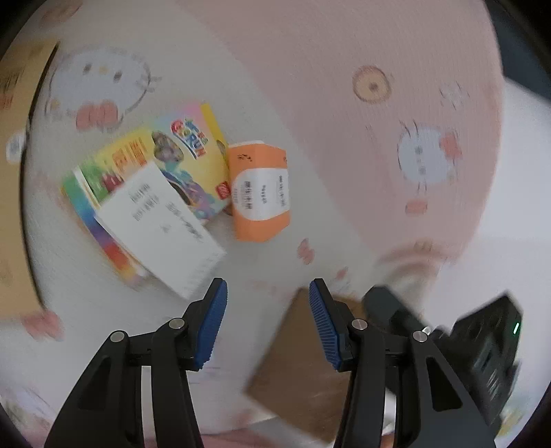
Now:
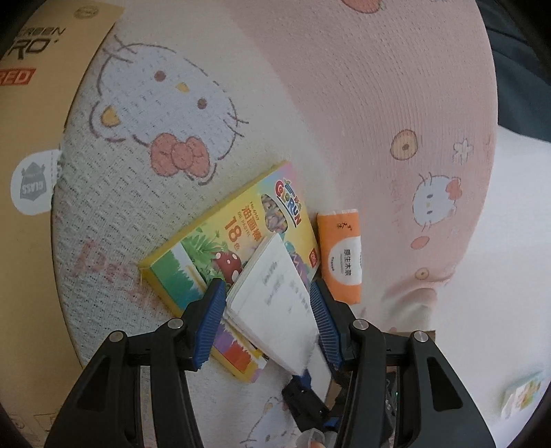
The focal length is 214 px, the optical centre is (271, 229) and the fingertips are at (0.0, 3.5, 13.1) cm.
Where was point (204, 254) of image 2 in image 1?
[93, 174]
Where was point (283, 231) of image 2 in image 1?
[177, 161]
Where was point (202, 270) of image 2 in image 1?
[91, 184]
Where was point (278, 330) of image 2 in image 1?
[151, 244]
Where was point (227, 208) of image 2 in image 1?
[118, 142]
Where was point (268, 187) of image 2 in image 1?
[163, 125]
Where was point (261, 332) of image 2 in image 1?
[128, 240]
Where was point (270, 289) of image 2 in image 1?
[140, 206]
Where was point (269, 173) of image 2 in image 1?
[166, 114]
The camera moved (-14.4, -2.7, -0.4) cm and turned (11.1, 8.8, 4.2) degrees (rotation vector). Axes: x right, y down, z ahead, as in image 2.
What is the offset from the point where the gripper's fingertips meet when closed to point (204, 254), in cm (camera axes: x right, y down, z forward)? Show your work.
Same point in image 1: (93, 174)
Lens distortion: too large to triangulate
Depth ≈ 12.0 cm
Right of the camera ≈ -3.9 cm
Down from the camera ≈ 1.5 cm
Offset = (right, down, depth) - fingertips = (-3.9, 1.5, 12.0) - (0.0, 3.5, 13.1) = (-3.9, -2.0, -1.1) cm
Between the fingers? no
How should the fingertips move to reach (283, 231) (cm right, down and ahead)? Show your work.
Same point in image 1: (177, 161)
Lens distortion: too large to triangulate
Depth ≈ 19.6 cm
Right of the camera = (x - centre x) * depth / focal length = (283 - 271) * 19.6 / 214 = 1.1 cm
Down from the camera = (y - centre y) * depth / focal length = (231 - 229) * 19.6 / 214 = 0.2 cm
Offset = (right, down, depth) - fingertips = (1.1, 0.2, 19.6) - (0.0, 3.5, 13.1) = (1.1, -3.3, 6.5) cm
Between the fingers? no
